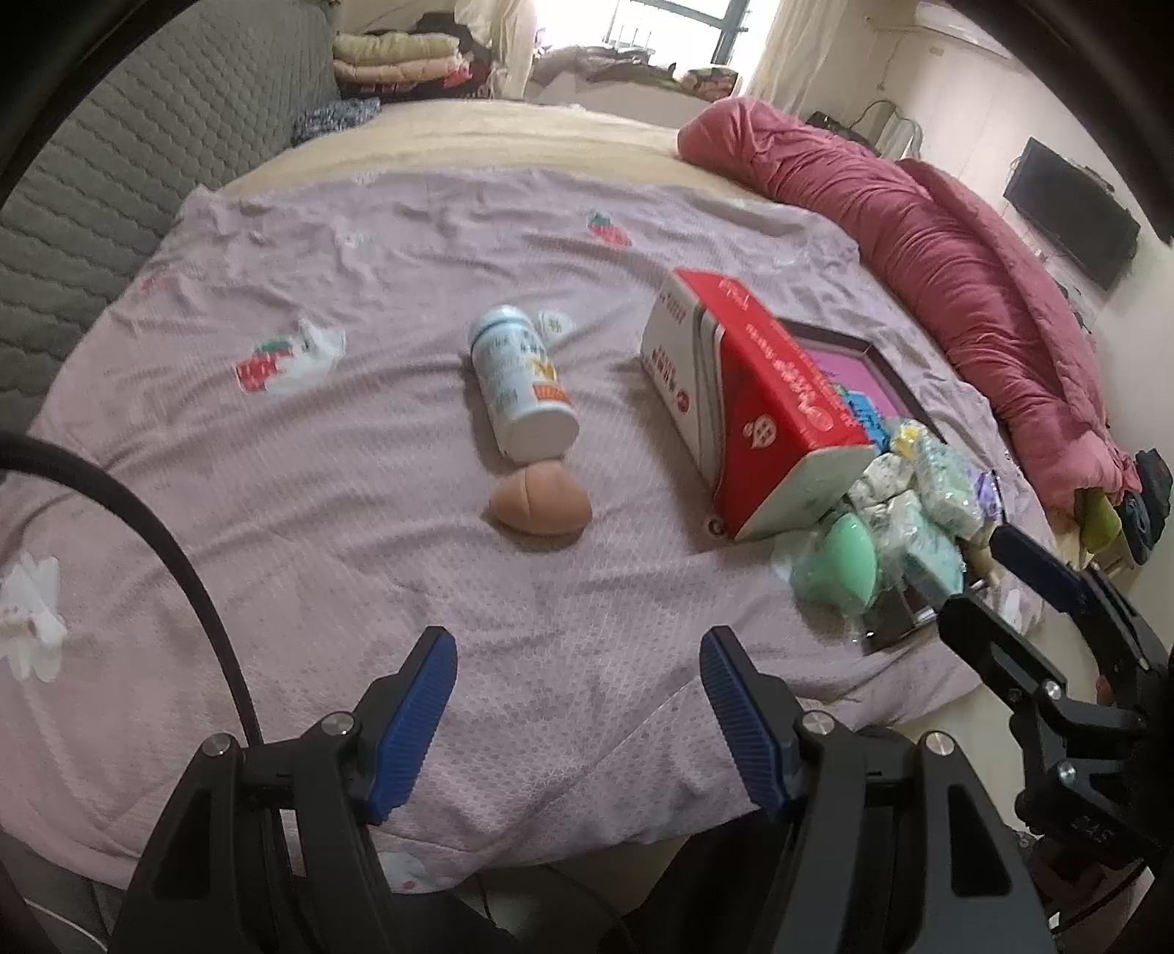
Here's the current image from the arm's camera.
| the tan makeup sponge at (541, 505) width, estimated (mm) | 53 |
| the purple bedsheet at (366, 470) camera range (mm) | 238 |
| the white bottle at (519, 382) distance from the purple bedsheet at (366, 470) (mm) | 102 |
